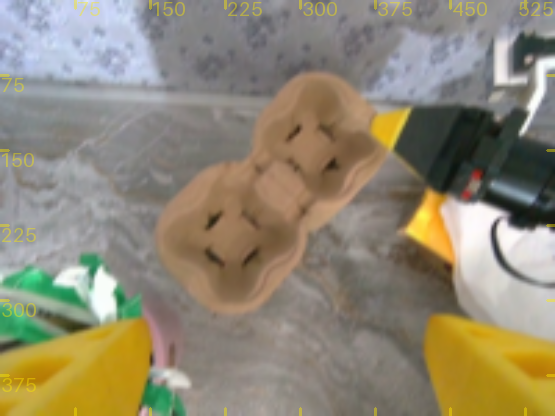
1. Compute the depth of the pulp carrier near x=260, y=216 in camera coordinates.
300mm
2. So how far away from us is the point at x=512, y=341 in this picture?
72mm
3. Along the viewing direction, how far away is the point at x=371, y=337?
399mm
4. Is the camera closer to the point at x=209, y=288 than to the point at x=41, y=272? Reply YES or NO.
NO
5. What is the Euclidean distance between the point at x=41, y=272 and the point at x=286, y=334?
275mm
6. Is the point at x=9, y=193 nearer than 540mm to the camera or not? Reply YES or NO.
YES
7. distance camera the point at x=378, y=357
393mm
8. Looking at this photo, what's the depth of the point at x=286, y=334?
385mm
